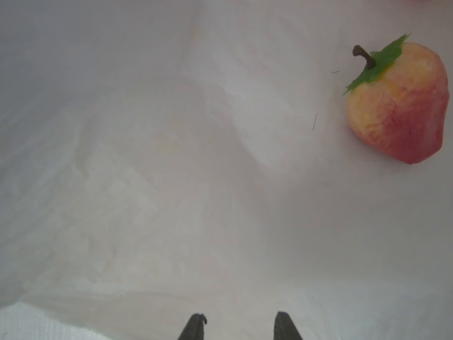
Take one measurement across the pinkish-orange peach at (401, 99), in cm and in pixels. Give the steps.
Real size ≈ 6.2 cm
Edges: (379, 76), (442, 143)
Size in pixels = √((442 - 379)² + (143 - 76)²) = 92 px
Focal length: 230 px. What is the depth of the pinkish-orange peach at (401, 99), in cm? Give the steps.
Depth = focal length · real size / size in pixels = 230 · 6.2 / 92 = 15.5 cm
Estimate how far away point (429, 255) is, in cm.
17.5
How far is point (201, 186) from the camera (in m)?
0.179
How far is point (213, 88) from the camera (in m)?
0.180
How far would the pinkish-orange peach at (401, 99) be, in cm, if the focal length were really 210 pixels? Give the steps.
Depth = focal length · real size / size in pixels = 210 · 6.2 / 92 = 14.2 cm
